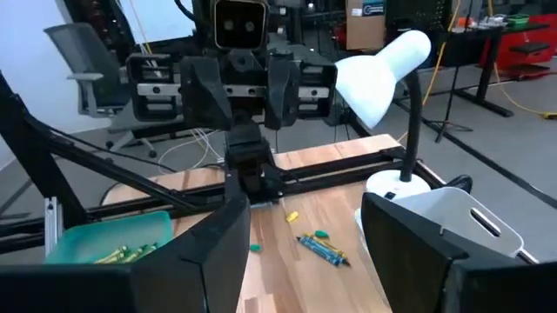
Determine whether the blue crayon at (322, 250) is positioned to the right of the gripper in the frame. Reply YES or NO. YES
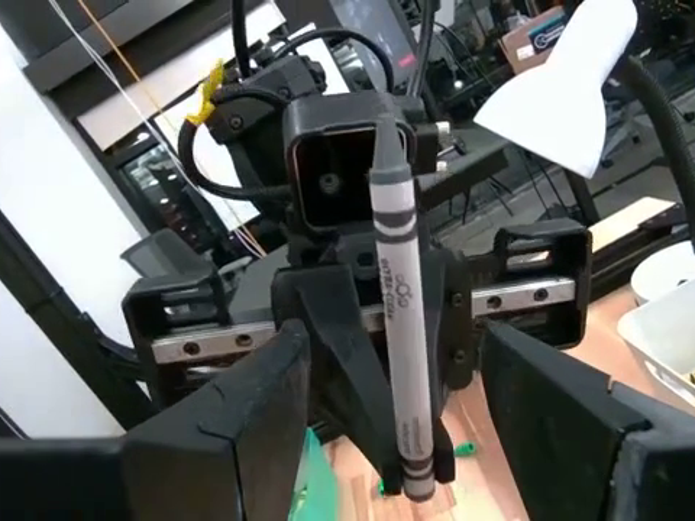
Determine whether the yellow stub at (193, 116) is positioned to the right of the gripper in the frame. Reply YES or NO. NO
